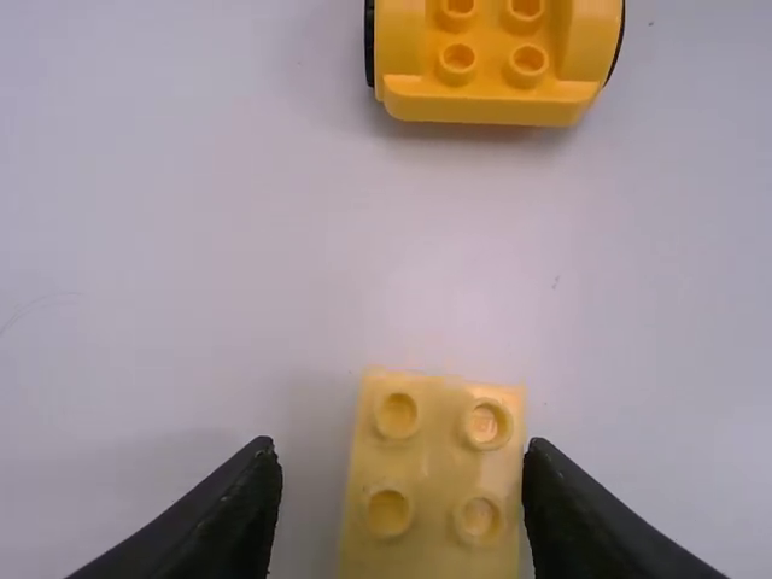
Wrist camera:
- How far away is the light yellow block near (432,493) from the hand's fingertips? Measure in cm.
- Approximately 1.1 cm.
